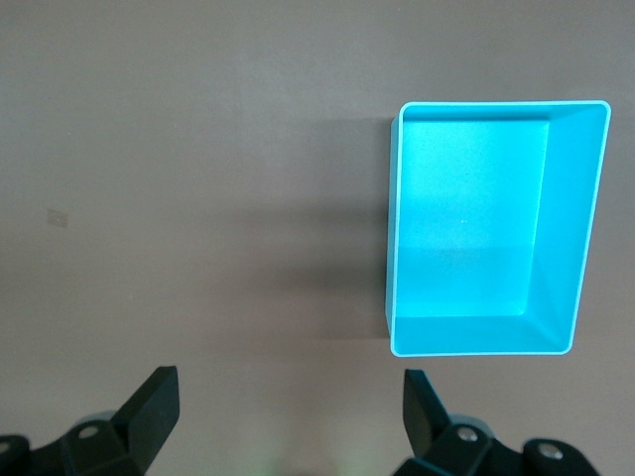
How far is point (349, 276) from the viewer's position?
22.97 inches

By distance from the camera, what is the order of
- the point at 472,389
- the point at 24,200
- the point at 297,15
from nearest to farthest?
1. the point at 297,15
2. the point at 24,200
3. the point at 472,389

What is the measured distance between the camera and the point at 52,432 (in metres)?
0.65

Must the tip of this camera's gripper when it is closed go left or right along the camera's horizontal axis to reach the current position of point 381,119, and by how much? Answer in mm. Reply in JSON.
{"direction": "right", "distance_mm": 96}

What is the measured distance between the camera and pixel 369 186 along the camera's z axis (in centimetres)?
55.1

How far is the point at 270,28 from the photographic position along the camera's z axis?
0.50m

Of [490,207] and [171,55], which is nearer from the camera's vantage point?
[171,55]

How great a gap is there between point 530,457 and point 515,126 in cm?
52.9

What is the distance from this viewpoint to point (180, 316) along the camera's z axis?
60.0cm

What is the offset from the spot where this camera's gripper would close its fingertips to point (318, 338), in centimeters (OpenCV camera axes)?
(0.9, 9.8, 44.6)

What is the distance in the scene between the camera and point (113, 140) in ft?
1.76

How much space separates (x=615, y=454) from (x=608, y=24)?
0.69 m

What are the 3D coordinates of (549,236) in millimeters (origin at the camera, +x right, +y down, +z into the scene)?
(322, -4, 536)

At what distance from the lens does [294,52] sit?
1.664ft

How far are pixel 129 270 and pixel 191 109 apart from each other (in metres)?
0.26

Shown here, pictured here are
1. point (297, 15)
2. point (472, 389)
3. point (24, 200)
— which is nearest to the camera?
point (297, 15)

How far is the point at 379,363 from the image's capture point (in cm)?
62.0

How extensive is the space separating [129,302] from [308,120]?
1.280 ft

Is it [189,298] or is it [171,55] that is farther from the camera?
[189,298]

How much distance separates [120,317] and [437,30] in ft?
2.04

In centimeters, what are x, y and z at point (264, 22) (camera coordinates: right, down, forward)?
(-7.3, -28.4, 49.8)

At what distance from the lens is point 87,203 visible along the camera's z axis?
1.826 ft

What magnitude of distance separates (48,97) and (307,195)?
379mm

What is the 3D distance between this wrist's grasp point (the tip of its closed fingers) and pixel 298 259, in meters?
0.41

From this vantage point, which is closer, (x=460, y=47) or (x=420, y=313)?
(x=460, y=47)

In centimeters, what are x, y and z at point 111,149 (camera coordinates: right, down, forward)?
(-29.4, -12.8, 53.8)

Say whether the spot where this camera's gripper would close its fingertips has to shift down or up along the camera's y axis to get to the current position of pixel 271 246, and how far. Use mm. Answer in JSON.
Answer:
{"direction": "up", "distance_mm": 50}
